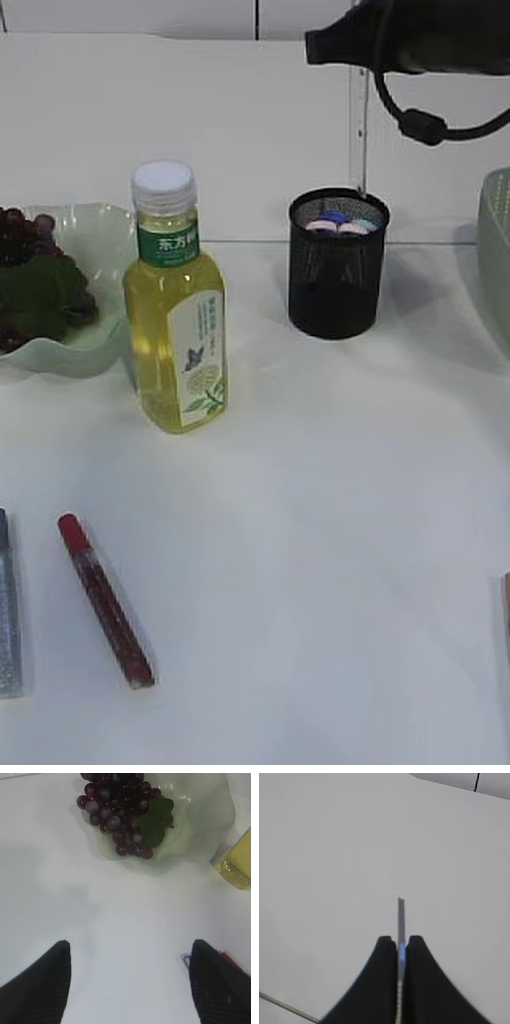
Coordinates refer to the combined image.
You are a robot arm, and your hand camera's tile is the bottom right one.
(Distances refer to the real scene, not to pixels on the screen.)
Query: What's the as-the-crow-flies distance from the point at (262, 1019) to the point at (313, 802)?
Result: Around 44.0cm.
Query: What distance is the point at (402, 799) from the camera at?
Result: I'd estimate 70.6cm.
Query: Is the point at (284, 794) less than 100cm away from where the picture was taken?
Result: yep
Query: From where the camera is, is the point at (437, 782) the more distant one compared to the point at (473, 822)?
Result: yep
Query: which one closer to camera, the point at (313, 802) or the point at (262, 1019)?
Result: The point at (262, 1019) is the nearer one.
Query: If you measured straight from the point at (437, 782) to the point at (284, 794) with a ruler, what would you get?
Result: 33.6cm or so.
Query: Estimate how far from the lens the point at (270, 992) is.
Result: It's roughly 38.6cm from the lens.
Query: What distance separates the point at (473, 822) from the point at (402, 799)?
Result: Estimated: 15.3cm.
